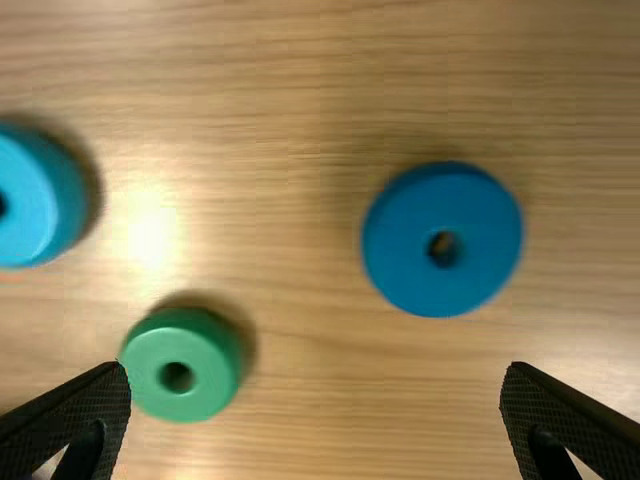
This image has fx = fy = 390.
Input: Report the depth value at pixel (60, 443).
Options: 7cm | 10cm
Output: 7cm
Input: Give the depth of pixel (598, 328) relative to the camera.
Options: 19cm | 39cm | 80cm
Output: 19cm
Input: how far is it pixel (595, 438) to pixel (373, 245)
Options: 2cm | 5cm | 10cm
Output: 10cm
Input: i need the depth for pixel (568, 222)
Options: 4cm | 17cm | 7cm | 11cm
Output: 17cm
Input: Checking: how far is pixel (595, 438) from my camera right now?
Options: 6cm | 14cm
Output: 6cm
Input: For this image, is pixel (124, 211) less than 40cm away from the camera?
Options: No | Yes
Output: Yes
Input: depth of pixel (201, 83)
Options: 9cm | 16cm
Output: 16cm
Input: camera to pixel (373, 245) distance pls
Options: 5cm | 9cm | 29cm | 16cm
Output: 16cm
